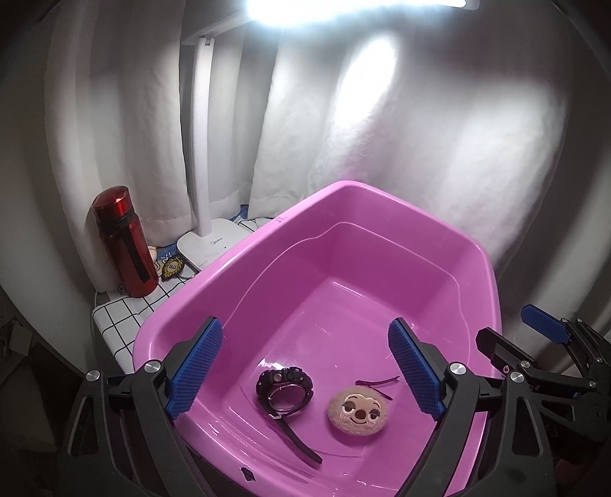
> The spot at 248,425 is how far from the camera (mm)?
~232 millimeters
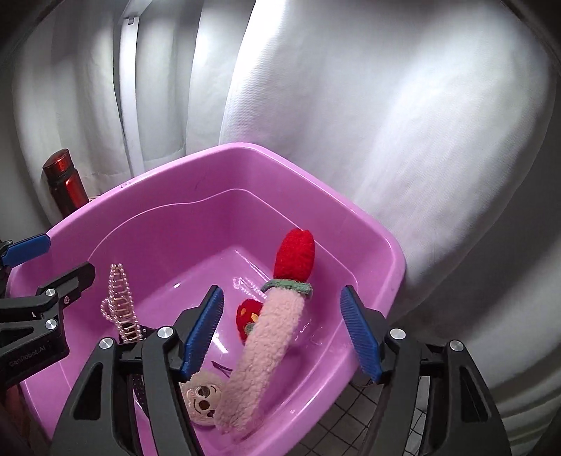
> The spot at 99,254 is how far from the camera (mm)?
~178 millimeters
